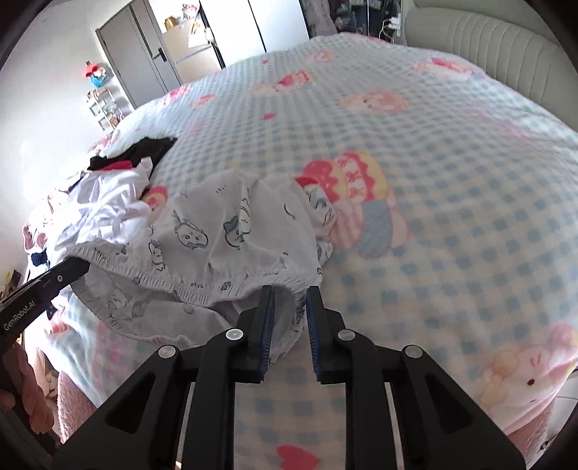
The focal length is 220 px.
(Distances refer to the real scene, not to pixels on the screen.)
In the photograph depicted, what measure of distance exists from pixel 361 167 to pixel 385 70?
0.479 metres

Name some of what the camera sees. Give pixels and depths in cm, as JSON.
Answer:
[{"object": "blanket", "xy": [452, 203], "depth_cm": 20.4}]

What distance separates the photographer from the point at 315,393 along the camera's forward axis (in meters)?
0.142

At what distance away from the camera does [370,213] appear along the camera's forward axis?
24.3 cm

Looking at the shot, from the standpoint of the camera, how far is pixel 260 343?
0.249ft

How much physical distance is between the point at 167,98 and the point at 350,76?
945 mm

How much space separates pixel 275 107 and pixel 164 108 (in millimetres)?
752

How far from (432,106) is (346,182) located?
0.292 metres

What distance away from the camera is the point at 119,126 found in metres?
1.049

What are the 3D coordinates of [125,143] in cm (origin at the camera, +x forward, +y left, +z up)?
(77.0, 76.1, 42.7)

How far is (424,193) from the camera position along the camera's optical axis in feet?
0.761

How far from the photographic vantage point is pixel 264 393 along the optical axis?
0.488ft

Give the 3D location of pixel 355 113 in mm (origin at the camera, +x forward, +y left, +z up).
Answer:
(397, -140, 251)

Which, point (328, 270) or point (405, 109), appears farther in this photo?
point (405, 109)

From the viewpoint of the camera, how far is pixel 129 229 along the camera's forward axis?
0.313 metres

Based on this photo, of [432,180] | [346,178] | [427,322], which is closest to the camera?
[427,322]

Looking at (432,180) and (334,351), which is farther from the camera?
(432,180)

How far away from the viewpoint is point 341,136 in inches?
14.03
